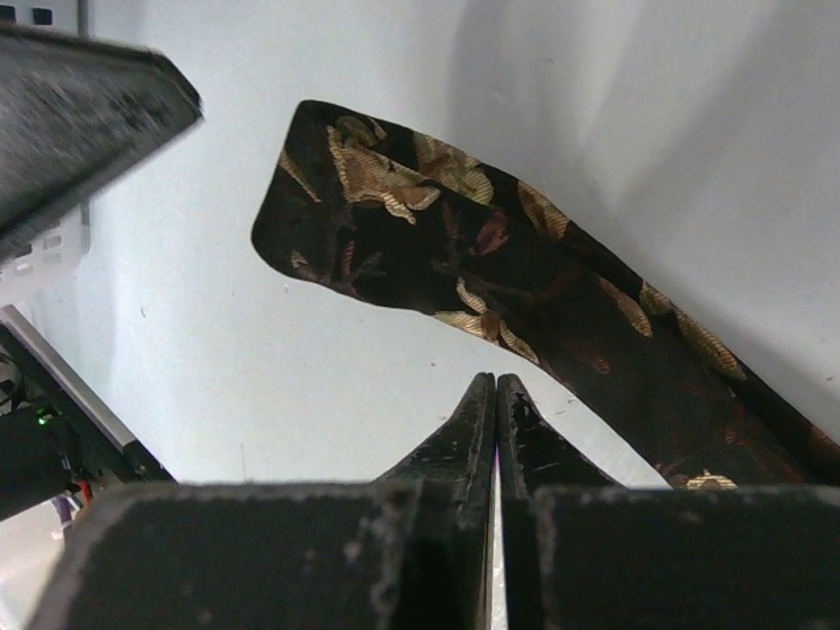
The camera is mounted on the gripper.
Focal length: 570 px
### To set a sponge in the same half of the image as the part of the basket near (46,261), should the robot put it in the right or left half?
left

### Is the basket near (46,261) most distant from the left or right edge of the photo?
right

